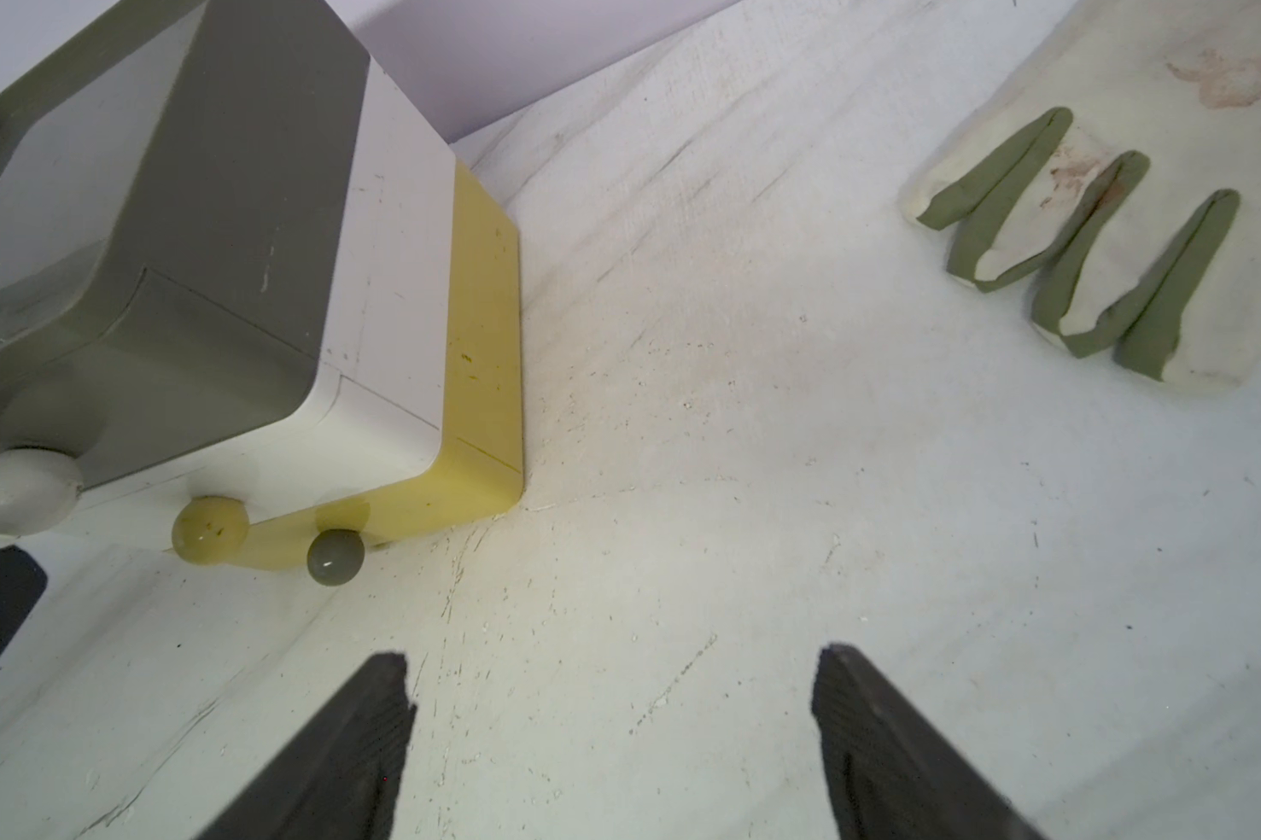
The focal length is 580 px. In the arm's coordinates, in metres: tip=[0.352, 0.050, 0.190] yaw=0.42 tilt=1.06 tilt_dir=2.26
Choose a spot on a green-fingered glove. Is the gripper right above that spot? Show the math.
Green-fingered glove: pixel (1176, 163)
Spot straight below the gripper: (792, 705)
Error right in the image ≈ 0.192 m
Error up in the image ≈ 0.188 m
Image right, in the arm's axes = (cos(yaw), sin(yaw)) = (cos(0.42), sin(0.42)) = (0.913, 0.408)
Image up, in the arm's axes = (-sin(yaw), cos(yaw)) = (-0.408, 0.913)
Move = error right · image right + error up · image up = 0.192 · (0.913, 0.408) + 0.188 · (-0.408, 0.913) = (0.099, 0.250) m
Target = tip + move = (0.352, 0.050) + (0.099, 0.250) = (0.451, 0.300) m
Length of the move = √(0.099² + 0.250²) = 0.269 m
Lined up (within 0.02 m)? 0.269 ≥ 0.02, so no
